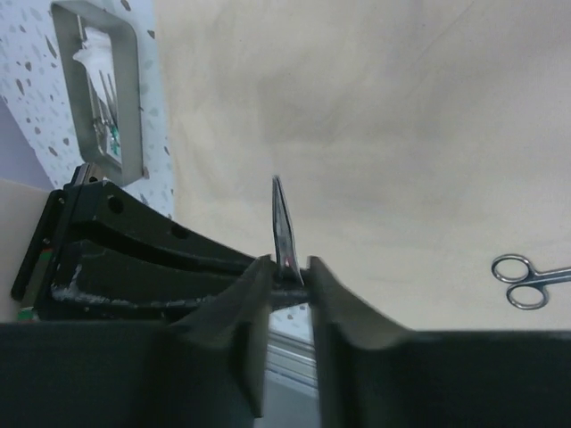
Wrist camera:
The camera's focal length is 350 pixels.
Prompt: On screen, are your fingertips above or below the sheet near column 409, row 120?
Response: below

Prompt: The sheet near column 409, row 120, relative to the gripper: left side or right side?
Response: right

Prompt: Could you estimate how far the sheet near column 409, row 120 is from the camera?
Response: 254 millimetres

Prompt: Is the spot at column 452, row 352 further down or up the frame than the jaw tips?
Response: down

